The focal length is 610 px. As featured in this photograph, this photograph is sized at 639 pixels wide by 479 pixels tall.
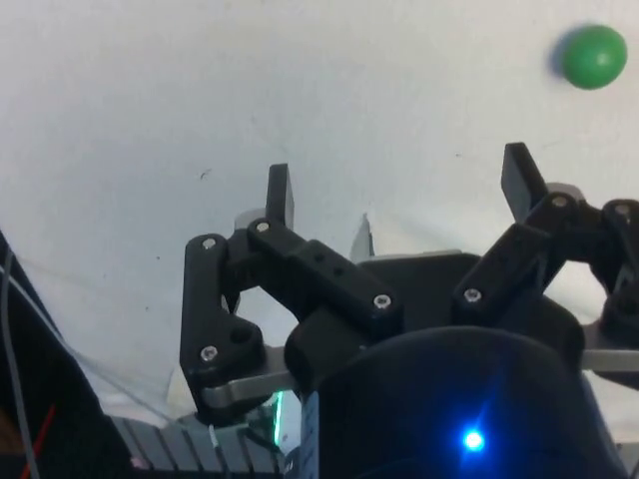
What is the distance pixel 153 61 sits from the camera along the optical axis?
1.588 ft

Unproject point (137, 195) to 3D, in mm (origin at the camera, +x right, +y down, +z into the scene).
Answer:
(-177, -53, 585)

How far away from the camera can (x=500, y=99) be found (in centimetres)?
48.7

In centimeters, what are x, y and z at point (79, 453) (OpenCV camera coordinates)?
(-42.4, 35.7, 107.4)

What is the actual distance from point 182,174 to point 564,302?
413mm

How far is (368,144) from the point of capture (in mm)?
526

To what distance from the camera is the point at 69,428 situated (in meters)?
1.095

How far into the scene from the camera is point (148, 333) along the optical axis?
740 millimetres

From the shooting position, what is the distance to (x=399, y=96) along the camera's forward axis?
0.492m

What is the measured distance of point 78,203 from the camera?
59.7 cm

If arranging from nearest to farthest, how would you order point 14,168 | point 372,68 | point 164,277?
point 372,68
point 14,168
point 164,277

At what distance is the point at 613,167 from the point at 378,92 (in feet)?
0.701

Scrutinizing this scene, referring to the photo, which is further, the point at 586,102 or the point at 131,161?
the point at 131,161

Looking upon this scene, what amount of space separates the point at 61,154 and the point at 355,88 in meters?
0.275

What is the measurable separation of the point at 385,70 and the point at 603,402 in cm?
51.9

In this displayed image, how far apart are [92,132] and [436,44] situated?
0.302 meters

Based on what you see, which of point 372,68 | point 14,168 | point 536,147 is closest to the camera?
point 372,68

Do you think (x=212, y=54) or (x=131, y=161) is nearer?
(x=212, y=54)

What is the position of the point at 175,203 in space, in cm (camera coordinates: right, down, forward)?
(-14.2, -4.6, 58.9)

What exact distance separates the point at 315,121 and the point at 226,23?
4.15 inches

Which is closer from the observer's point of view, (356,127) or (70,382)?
(356,127)

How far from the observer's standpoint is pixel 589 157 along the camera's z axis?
20.43 inches

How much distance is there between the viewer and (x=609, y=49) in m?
0.420
